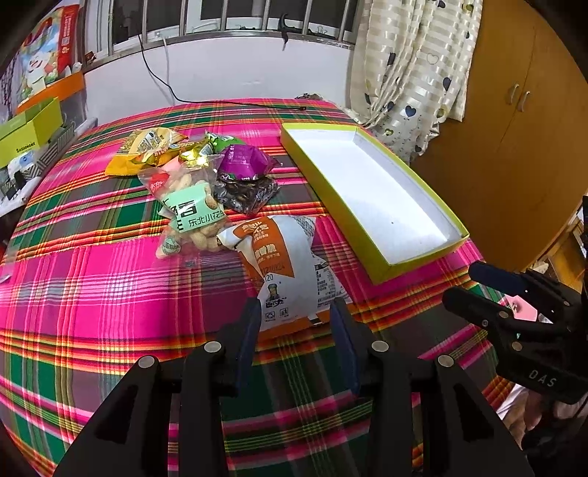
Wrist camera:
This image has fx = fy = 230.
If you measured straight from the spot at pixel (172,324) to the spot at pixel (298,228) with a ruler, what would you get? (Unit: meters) Approximately 0.122 m.
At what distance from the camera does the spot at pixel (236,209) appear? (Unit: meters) It's about 0.226 m away.
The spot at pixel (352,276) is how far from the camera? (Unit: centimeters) About 20.2 cm from the camera.
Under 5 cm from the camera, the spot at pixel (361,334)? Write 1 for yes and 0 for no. 0
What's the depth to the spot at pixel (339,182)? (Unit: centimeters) About 28.9 cm from the camera.
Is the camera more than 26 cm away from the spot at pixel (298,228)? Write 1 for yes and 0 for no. 0
